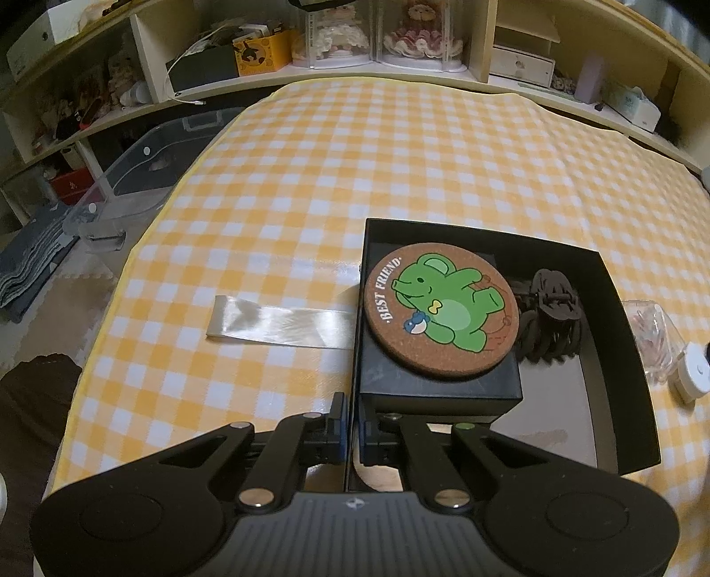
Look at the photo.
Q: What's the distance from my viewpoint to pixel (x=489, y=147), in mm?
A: 380 mm
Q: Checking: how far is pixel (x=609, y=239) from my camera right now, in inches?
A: 12.2 in
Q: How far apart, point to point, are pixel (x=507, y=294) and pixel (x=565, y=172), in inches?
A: 12.4 in
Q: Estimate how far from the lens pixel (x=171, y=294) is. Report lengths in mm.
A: 256 mm
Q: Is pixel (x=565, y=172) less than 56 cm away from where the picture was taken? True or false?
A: True
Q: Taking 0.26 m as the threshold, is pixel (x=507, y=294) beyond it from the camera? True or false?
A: False
